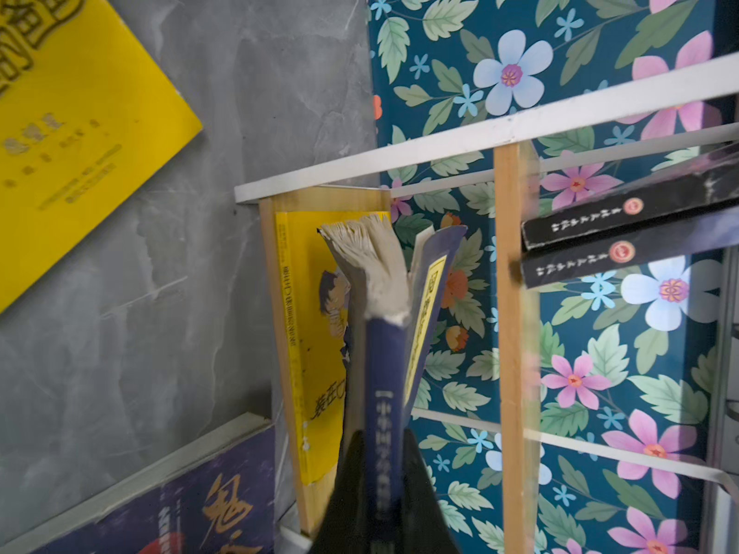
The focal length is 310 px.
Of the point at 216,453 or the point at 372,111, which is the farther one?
the point at 372,111

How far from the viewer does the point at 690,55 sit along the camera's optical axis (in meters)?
0.294

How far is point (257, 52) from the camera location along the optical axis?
0.862 ft

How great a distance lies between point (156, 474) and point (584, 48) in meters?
0.529

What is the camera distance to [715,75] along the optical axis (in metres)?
0.103

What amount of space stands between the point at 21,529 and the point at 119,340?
8.5cm

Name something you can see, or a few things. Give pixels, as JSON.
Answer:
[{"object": "thin navy book", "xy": [384, 364]}]

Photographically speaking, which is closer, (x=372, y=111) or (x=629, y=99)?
(x=629, y=99)

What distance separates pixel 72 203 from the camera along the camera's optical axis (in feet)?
0.508

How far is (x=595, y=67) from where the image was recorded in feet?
1.096

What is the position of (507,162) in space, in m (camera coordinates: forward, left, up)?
(0.145, -0.066, 0.051)

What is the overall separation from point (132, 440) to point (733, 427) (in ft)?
1.714

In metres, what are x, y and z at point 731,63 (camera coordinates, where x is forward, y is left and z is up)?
(0.100, -0.125, 0.069)

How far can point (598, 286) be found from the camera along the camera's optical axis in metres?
0.374

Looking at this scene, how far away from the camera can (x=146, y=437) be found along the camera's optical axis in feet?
0.662

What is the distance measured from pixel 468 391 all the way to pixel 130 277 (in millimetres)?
445

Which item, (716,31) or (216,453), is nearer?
(216,453)

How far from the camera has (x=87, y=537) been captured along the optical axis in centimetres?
16.4
